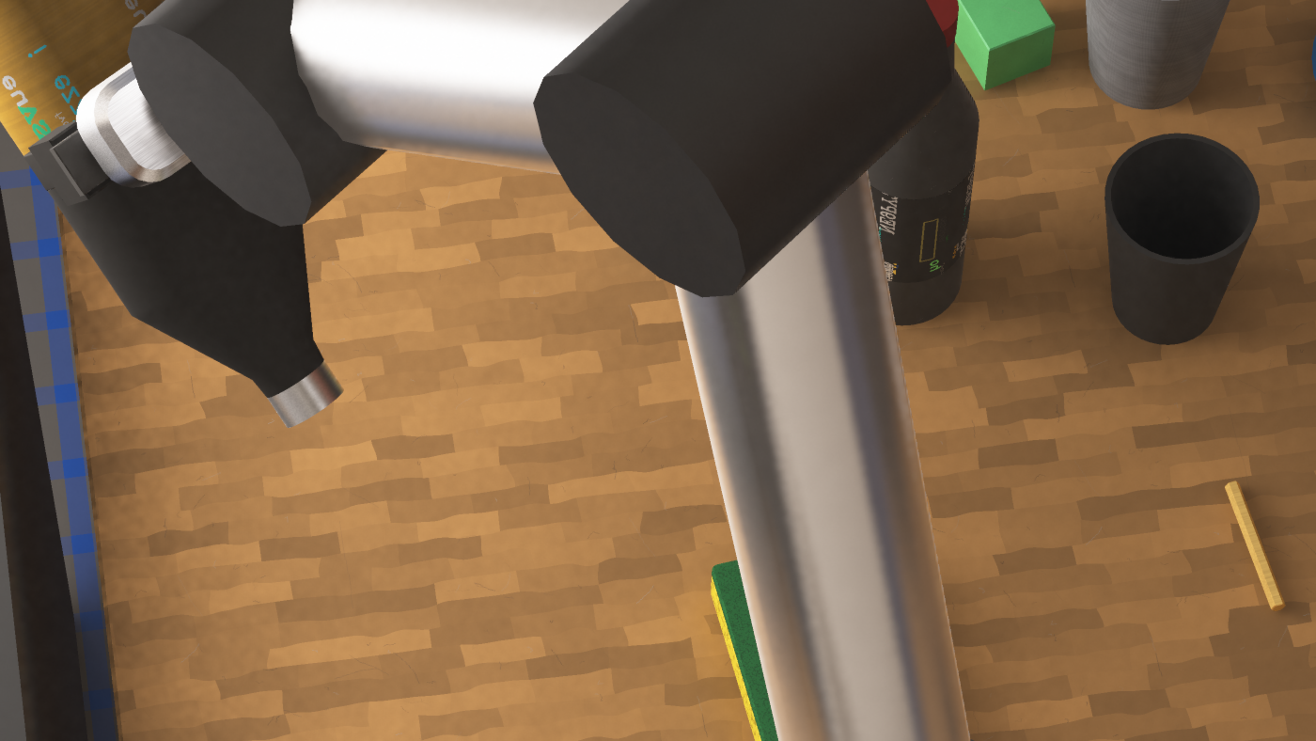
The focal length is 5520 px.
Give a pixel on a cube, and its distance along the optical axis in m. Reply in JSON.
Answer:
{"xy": [1004, 39], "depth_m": 2.732}

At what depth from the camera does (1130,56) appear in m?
2.710

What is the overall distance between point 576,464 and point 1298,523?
1.136ft

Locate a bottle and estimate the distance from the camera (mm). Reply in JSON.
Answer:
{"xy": [171, 222], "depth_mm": 2352}

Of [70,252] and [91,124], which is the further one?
[70,252]

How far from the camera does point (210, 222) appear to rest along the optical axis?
235.4 cm

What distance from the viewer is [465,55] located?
2009 millimetres

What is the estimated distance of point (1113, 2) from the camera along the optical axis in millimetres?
2673

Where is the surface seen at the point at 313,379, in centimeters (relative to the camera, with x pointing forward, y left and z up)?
(239.8, 15.0, -0.4)

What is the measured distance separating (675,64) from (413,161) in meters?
0.860

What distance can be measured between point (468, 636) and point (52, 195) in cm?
34.6

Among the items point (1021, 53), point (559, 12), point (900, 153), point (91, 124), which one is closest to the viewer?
point (559, 12)

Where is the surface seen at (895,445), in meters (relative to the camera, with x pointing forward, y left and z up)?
(2.063, -0.089, -0.028)

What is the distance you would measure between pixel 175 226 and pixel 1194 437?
1.853ft

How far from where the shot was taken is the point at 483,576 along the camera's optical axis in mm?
2618

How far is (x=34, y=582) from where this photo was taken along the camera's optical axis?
2849mm

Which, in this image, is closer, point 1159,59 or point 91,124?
point 91,124

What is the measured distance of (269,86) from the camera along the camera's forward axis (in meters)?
2.096

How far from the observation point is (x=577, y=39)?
195.8 centimetres
